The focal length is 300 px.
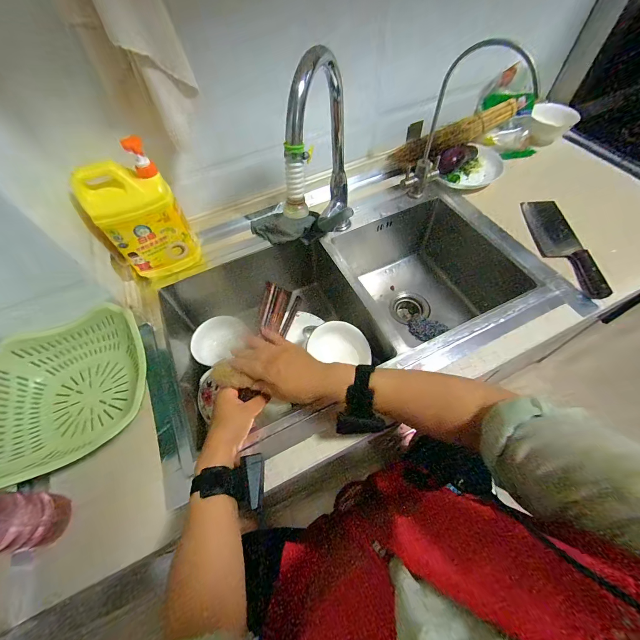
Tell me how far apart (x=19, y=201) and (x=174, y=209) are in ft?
0.745

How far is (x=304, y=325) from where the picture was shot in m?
0.714

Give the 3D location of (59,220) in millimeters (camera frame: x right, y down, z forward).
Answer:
(-413, -157, 472)

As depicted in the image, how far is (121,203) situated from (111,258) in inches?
5.12

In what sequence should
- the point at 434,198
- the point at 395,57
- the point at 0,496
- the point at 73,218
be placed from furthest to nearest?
the point at 434,198, the point at 395,57, the point at 73,218, the point at 0,496

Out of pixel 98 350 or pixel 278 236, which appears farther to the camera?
pixel 278 236

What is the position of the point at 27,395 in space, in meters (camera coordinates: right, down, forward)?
(-0.503, 0.130, 0.511)

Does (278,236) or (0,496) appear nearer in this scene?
(0,496)

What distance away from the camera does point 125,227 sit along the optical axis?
0.551 metres

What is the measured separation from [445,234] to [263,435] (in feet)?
2.208

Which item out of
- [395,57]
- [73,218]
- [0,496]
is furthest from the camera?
[395,57]

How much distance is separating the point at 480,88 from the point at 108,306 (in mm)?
1034

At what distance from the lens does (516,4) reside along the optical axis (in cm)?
89.8

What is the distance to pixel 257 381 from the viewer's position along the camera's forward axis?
1.523ft

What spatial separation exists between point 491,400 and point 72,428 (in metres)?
0.635

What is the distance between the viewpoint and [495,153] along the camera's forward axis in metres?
0.828

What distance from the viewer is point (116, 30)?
39.5 cm

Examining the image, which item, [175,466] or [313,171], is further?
[313,171]

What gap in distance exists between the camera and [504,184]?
798 mm

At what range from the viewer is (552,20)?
33.79 inches

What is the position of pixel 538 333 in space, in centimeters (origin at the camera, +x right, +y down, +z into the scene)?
(41.9, 2.6, 57.2)

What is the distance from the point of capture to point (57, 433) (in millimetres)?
496

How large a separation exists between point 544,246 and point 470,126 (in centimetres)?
39.0
